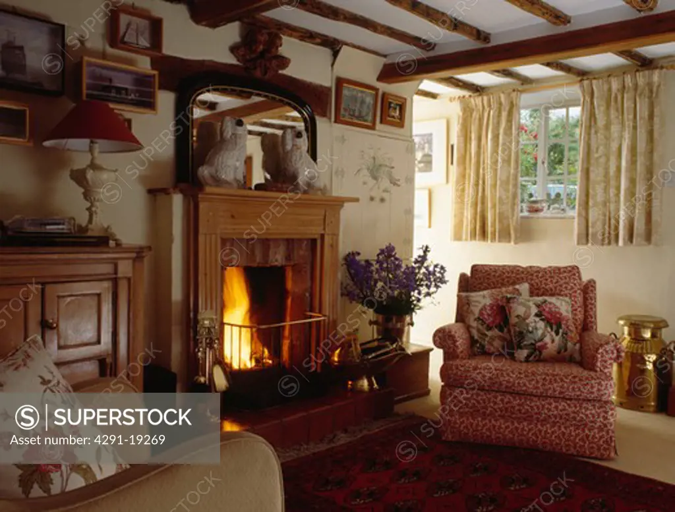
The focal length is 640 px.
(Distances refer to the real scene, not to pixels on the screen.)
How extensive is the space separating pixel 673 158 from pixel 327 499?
3.39 meters

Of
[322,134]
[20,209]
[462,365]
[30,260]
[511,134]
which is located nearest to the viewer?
[30,260]

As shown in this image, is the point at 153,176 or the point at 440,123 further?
the point at 440,123

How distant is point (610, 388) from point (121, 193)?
259 cm

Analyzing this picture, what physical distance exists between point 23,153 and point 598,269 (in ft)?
13.0

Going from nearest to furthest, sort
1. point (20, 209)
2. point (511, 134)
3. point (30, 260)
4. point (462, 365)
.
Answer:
point (30, 260)
point (20, 209)
point (462, 365)
point (511, 134)

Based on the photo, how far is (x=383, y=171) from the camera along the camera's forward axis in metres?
4.52

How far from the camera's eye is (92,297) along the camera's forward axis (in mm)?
2494

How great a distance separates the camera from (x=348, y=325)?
4281 mm

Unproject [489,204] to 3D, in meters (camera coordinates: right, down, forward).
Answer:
(1.26, -0.43, 5.30)

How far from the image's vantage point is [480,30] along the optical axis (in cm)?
387

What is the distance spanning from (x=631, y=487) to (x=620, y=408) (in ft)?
4.76

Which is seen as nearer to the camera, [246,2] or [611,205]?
[246,2]

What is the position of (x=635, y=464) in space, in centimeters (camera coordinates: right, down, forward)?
(149, 104, 320)

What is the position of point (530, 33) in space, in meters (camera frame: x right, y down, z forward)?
(1.14, -1.32, 3.79)

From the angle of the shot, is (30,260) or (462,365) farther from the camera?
(462,365)

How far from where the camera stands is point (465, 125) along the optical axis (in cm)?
551

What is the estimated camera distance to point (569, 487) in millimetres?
2848

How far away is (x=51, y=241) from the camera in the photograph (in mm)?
2395

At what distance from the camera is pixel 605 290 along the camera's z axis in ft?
15.8

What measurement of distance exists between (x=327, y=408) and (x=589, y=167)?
2725 millimetres

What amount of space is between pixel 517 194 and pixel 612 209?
0.79 meters

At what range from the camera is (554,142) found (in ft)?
17.0
